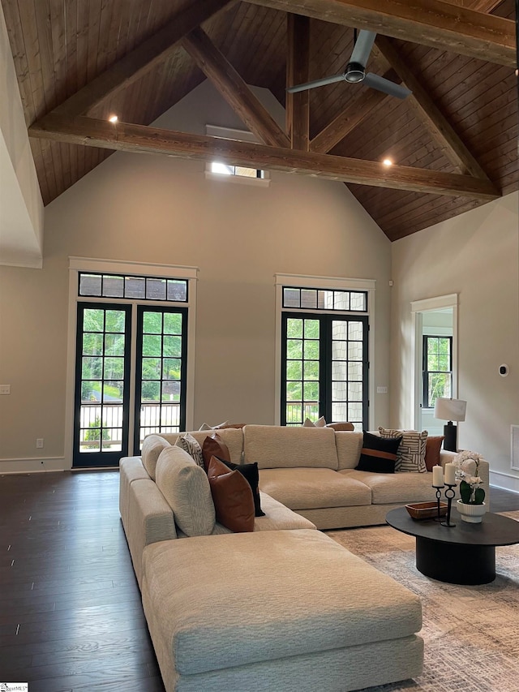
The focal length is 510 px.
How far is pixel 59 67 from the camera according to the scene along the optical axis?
13.8 feet

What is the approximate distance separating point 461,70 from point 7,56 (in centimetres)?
461

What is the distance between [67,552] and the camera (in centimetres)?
373

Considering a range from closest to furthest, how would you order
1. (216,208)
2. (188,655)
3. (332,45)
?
(188,655)
(332,45)
(216,208)

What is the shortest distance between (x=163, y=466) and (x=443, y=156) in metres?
5.51

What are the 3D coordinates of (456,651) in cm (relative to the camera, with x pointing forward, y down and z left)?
(243, 146, -95)

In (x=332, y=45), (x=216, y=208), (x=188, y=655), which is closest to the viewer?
(x=188, y=655)

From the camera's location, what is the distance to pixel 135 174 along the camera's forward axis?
282 inches

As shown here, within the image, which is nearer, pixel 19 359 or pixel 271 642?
pixel 271 642

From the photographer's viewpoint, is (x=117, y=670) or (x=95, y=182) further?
(x=95, y=182)

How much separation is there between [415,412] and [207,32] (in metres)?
6.02

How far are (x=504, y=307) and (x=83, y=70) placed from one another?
527 centimetres

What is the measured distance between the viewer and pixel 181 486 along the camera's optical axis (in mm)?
2793

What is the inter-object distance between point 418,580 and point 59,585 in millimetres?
2264

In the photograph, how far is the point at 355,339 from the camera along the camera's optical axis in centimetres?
838

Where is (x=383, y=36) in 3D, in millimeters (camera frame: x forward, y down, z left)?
(5930, -3604, -1452)

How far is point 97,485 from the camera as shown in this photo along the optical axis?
19.3ft

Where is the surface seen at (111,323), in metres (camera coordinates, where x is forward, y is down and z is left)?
(7.06, -0.32, 2.05)

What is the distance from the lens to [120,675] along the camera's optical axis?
87.3 inches

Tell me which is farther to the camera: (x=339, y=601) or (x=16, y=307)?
(x=16, y=307)

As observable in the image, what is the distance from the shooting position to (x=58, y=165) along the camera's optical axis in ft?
19.4

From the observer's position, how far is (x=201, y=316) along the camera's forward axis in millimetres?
7402

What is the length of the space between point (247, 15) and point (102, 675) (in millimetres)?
6901
